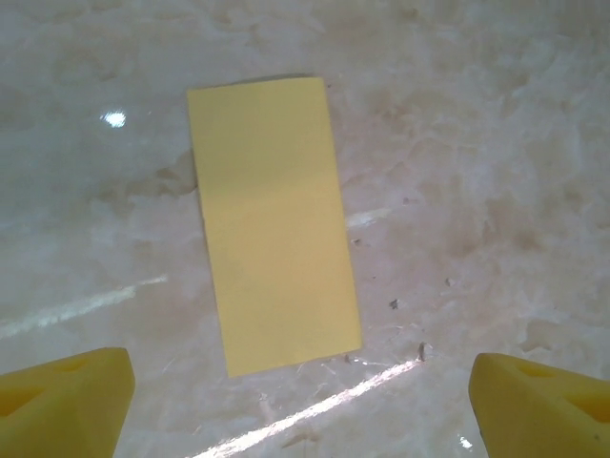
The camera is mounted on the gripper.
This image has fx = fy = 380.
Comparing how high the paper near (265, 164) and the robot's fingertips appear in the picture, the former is higher.
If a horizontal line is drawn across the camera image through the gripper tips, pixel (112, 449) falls below it.
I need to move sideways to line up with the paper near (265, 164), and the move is 2.5 cm to the left.
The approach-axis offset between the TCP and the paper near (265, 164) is 18.2 cm.
